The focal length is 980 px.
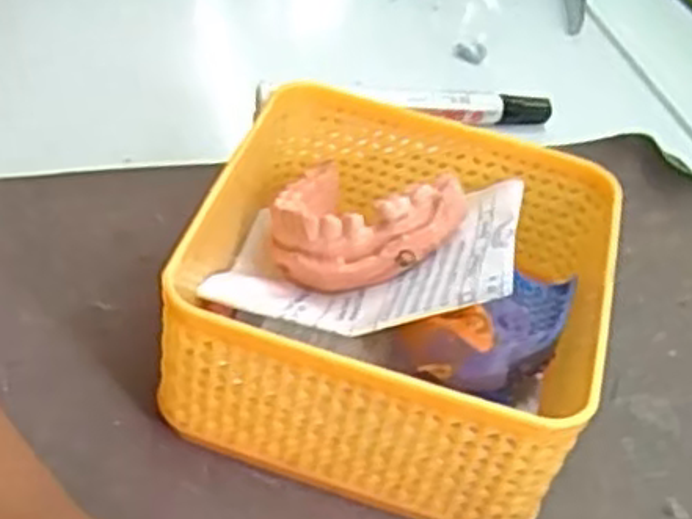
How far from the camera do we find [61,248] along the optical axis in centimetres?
38.0

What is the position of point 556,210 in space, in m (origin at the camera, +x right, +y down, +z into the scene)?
(0.079, -0.018, 0.378)

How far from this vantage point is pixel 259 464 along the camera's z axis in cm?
31.8

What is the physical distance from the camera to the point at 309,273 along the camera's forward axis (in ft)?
1.133

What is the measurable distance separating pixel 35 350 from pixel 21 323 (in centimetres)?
1.3

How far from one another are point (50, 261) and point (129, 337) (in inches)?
1.99

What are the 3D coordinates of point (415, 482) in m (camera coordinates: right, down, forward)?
(0.021, 0.069, 0.303)

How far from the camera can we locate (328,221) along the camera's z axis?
1.112 feet

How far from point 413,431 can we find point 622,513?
0.092m

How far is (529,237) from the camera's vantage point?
1.286 ft

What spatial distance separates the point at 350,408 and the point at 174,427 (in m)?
0.065

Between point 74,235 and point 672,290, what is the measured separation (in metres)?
0.247

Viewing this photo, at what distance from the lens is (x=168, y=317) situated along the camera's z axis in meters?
0.289

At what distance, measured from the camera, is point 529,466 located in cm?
28.6

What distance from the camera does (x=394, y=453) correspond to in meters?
0.297

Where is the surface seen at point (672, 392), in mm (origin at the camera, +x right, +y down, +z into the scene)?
(122, 50, 377)

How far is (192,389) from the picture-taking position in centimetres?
30.2

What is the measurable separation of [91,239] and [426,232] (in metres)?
0.135
